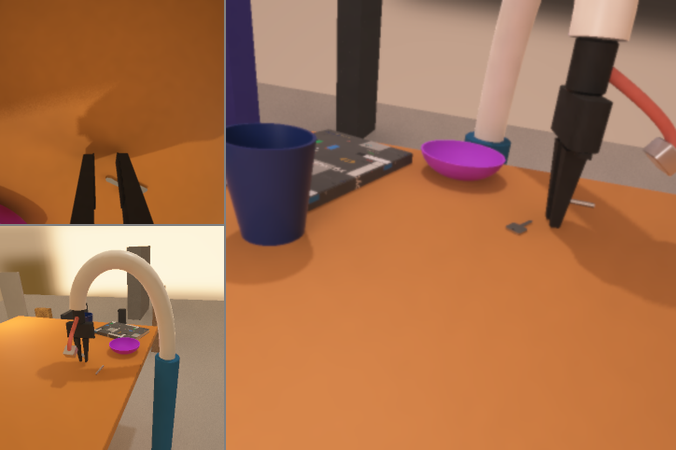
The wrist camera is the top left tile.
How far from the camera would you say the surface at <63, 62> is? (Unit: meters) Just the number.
0.091
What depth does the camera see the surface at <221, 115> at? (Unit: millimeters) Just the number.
122
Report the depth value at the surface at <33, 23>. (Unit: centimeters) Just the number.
7.7
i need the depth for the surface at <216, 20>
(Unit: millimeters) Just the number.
83
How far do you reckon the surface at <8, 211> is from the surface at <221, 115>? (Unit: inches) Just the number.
8.6
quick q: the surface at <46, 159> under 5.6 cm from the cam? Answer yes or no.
No
